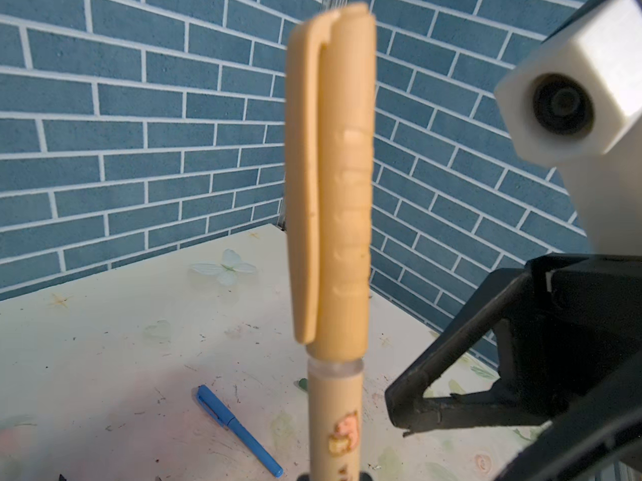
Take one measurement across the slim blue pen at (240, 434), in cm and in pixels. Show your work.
Physical size ≈ 13.3 cm
Edges: (198, 389), (279, 476)
Size in the image = √((279 − 198)² + (476 − 389)²) = 119 px
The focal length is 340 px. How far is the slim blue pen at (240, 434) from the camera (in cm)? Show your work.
Distance from the camera = focal length × physical size / size in the image = 340 × 13.3 / 119 = 38.0 cm
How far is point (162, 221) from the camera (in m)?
0.566
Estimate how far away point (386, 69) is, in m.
0.624
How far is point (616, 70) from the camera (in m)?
0.084
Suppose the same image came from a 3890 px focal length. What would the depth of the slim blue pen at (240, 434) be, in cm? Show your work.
Distance from the camera = focal length × physical size / size in the image = 3890 × 13.3 / 119 = 434.8 cm
